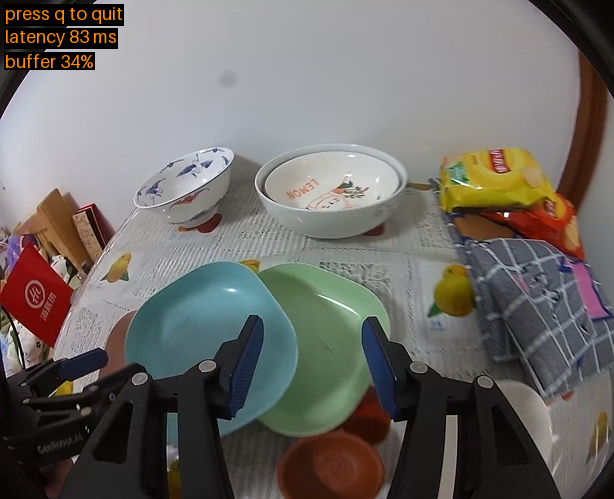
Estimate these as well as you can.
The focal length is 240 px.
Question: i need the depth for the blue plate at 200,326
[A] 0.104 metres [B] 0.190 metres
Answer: B

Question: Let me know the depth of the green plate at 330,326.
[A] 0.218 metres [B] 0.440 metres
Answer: A

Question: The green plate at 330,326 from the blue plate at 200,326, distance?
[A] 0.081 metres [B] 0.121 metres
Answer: B

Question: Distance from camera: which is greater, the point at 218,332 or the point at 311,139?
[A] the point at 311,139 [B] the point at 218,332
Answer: A

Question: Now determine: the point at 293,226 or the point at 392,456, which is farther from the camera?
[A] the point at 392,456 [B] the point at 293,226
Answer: B

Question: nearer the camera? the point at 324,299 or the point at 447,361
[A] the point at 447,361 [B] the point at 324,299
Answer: A

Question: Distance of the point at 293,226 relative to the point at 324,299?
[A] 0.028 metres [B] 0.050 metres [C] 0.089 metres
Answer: C

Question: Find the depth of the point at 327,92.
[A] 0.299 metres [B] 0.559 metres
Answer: A

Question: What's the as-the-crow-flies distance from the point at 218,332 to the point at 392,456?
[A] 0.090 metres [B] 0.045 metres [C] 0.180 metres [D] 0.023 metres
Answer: C

